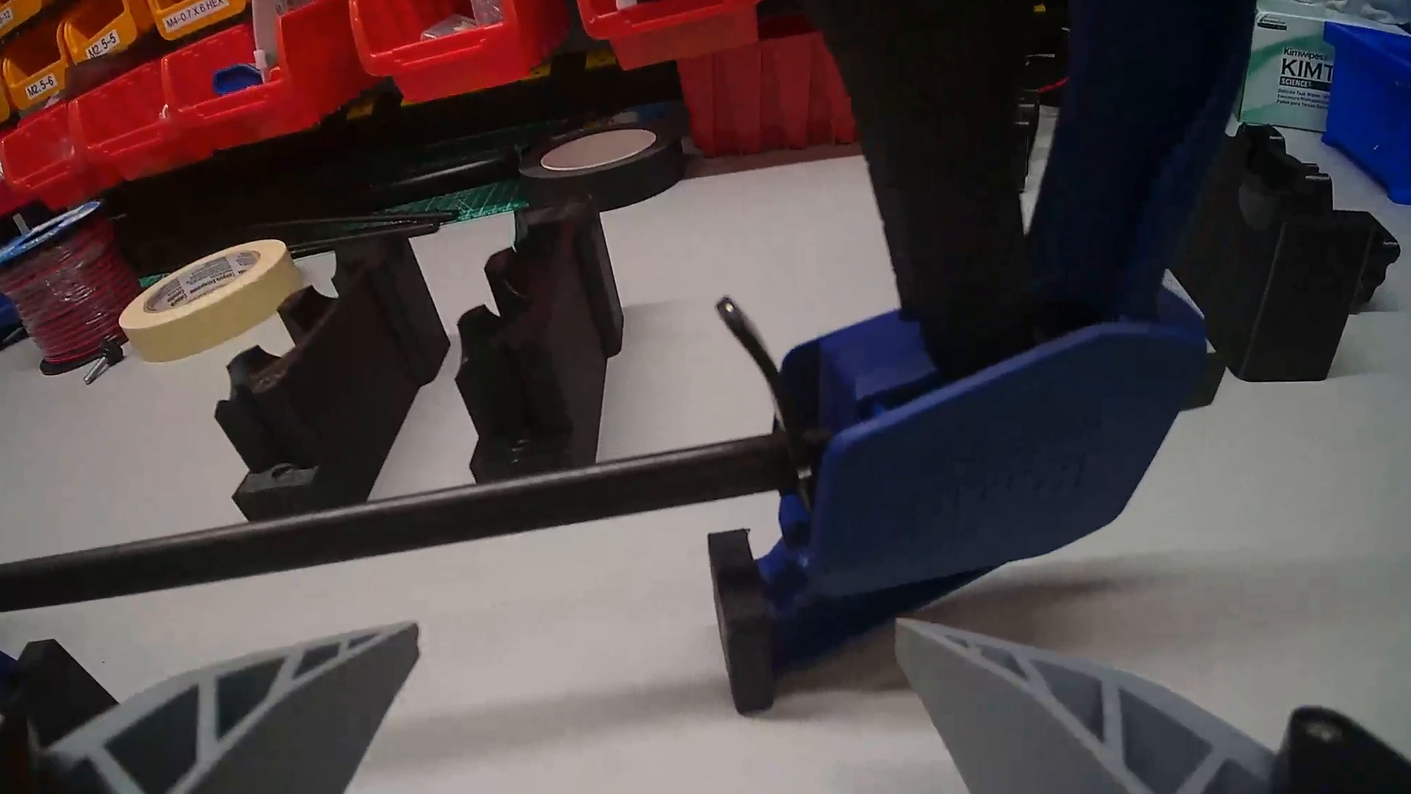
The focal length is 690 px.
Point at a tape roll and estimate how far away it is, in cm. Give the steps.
Pixel: (220, 296)
Opposite edges: (130, 342), (292, 260)
Size in the image = sqrt((292 - 130)^2 + (342 - 260)^2) = 182 px
Real size ≈ 10.9 cm
Distance from the camera = focal length * real size / size in the image = 690 * 10.9 / 182 = 41.3 cm
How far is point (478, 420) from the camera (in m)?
0.21
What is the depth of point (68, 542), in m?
0.27
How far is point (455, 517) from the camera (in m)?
0.13
